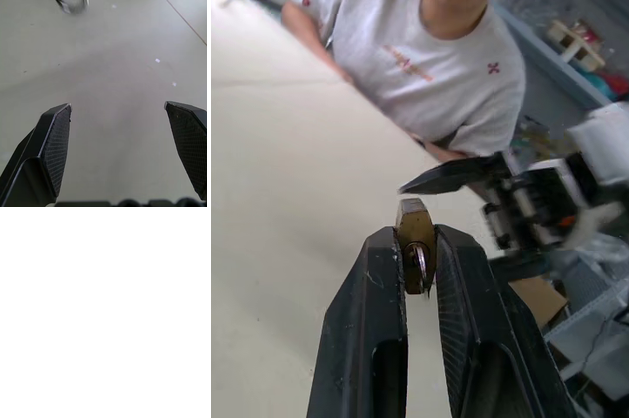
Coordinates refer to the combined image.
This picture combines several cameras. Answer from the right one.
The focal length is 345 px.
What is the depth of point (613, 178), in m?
0.174
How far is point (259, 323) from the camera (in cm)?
16.3
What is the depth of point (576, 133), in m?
0.170
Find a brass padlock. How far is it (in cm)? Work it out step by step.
Location: (415, 237)
Endpoints: (409, 199), (426, 291)
Span in the image = sqrt((426 - 409)^2 + (291 - 199)^2) = 94 px
True span ≈ 2.8 cm
Distance from the camera = focal length * true span / span in the image = 345 * 2.8 / 94 = 10.3 cm
